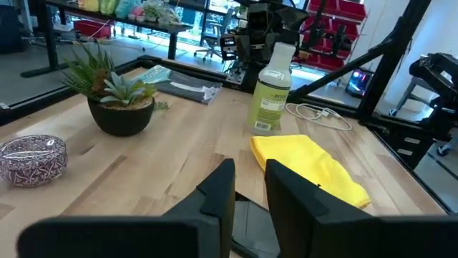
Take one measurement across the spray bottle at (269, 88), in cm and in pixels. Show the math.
Actual span ≈ 7.1 cm
Opposite edges: (256, 85), (287, 93)
Span in the image = sqrt((287 - 256)^2 + (93 - 85)^2) = 32 px
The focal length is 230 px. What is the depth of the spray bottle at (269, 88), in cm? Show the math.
Distance from the camera = focal length * actual span / span in the image = 230 * 7.1 / 32 = 51.0 cm
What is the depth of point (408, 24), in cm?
72.6
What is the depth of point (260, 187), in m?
0.38
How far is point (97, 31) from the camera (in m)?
3.33
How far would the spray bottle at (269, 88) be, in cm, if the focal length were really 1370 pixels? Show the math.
Distance from the camera = focal length * actual span / span in the image = 1370 * 7.1 / 32 = 304.0 cm
